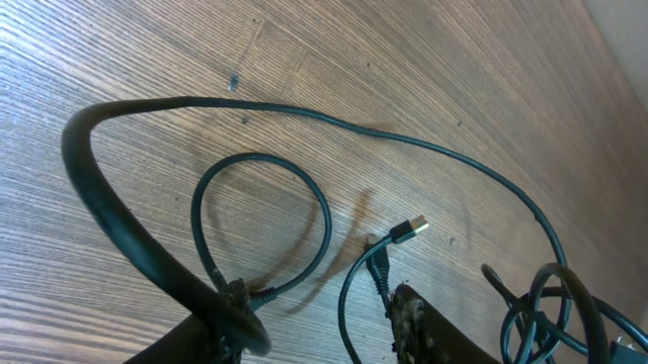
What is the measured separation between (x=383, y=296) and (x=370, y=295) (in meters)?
0.013

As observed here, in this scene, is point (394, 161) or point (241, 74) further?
point (394, 161)

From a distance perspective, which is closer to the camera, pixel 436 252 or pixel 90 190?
pixel 90 190

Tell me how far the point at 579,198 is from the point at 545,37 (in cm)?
24.9

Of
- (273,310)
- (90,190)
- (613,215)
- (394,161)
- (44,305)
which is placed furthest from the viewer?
(613,215)

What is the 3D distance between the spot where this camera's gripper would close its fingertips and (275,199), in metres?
0.162

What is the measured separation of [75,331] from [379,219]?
0.236m

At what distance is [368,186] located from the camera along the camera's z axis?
11.52 inches

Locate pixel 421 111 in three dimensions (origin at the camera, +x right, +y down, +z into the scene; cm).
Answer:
(9.2, -6.8, 31.1)

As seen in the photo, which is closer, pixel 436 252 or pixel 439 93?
pixel 439 93

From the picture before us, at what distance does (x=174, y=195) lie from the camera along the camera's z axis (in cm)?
21.6

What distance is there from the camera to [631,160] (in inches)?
21.87

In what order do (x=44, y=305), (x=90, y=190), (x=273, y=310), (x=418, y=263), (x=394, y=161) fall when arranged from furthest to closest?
(x=418, y=263)
(x=394, y=161)
(x=273, y=310)
(x=44, y=305)
(x=90, y=190)

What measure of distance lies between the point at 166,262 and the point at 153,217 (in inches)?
6.79

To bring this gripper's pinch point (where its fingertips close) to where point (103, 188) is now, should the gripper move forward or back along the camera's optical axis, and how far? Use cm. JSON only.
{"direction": "back", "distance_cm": 3.4}

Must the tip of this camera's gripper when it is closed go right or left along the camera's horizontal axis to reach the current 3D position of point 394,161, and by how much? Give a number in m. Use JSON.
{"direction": "right", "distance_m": 0.065}

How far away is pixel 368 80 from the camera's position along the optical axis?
0.278m

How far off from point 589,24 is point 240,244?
0.525 meters

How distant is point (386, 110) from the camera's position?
0.291 m

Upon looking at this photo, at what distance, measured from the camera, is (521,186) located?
41.0 cm

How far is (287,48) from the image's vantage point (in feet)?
0.787

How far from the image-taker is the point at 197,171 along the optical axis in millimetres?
222

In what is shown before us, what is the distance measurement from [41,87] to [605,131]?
66.8cm

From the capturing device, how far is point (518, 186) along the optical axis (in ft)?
1.332

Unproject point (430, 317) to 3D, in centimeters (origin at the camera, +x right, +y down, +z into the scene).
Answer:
(2.3, 3.0, 7.2)

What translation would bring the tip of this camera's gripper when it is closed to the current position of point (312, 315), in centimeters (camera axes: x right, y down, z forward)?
(-1.0, 8.1, 18.7)

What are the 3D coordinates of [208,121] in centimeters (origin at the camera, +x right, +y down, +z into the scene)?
(-7.8, -4.1, 22.0)
